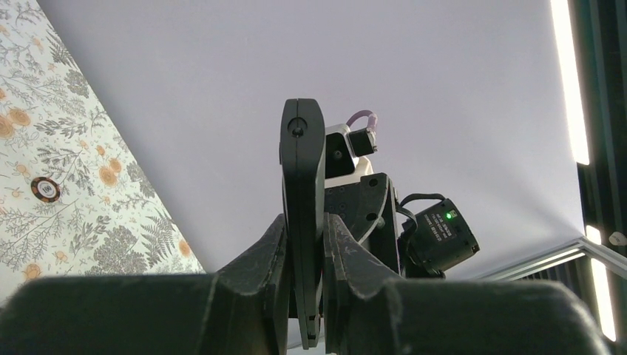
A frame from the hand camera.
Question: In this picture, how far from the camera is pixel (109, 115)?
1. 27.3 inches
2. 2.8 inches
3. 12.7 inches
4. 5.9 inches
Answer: 1

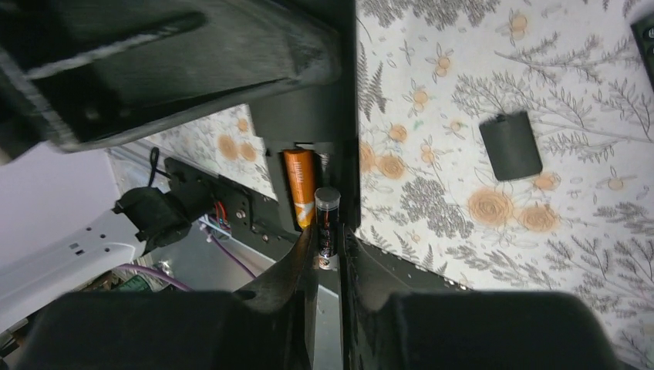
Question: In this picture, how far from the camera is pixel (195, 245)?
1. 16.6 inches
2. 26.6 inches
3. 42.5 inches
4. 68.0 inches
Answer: 2

